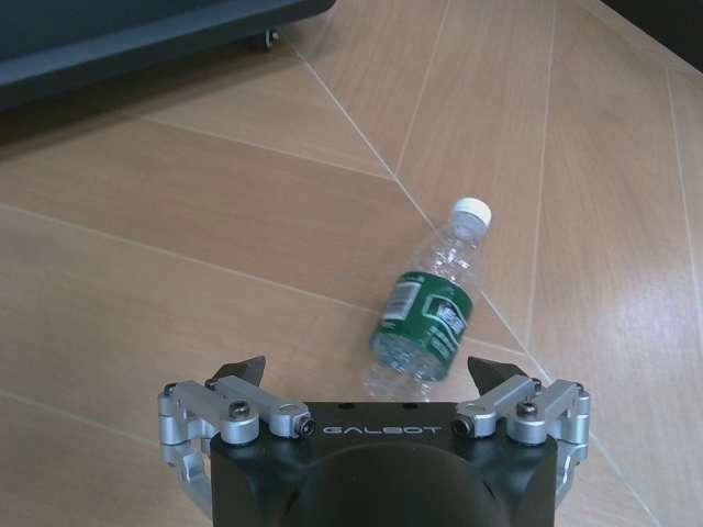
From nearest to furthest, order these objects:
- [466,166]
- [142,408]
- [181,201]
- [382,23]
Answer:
[142,408]
[181,201]
[466,166]
[382,23]

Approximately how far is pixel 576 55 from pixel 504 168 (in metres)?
0.23

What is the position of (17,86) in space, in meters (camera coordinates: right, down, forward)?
(-0.270, -0.148, 0.351)

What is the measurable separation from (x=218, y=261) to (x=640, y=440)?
355 millimetres

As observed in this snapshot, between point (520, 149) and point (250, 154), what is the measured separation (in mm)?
279

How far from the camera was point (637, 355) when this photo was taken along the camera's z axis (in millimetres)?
345

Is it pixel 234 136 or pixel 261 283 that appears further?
pixel 234 136

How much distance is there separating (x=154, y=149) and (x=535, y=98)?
0.42 meters

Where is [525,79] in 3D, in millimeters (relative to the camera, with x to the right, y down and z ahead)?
(214, -222, 508)

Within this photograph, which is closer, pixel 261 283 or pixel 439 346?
pixel 439 346

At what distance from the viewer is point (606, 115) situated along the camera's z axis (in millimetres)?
484

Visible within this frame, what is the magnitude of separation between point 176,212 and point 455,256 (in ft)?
0.81

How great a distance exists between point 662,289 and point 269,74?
452 millimetres

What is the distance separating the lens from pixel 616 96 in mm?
502

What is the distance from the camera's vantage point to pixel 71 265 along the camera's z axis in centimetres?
35.8

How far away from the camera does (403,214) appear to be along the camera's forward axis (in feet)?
1.32

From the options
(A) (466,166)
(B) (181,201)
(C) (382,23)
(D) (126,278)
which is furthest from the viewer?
(C) (382,23)

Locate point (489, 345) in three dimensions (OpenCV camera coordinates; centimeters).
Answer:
(11.4, 6.3, 34.3)

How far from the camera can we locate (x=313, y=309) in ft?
1.15

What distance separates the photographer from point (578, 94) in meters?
0.50

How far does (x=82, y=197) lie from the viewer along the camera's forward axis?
0.39m

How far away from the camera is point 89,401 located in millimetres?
307
